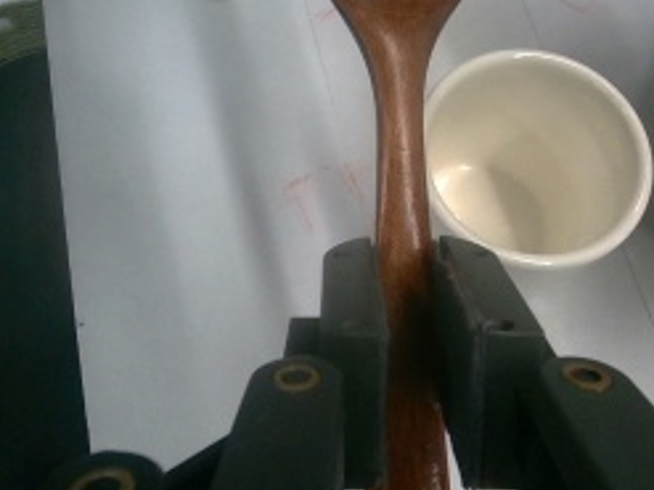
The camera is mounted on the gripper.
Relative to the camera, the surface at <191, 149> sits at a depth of 22.5 centimetres.
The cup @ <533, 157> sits 19.3 centimetres from the camera.
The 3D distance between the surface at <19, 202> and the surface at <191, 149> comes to 12.7 centimetres.
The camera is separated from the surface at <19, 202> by 29.8 centimetres.
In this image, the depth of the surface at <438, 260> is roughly 9.2 centimetres.
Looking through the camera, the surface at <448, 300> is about 8.4 centimetres away.
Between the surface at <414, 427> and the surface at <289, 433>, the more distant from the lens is the surface at <414, 427>.
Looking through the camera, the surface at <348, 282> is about 8.6 centimetres away.
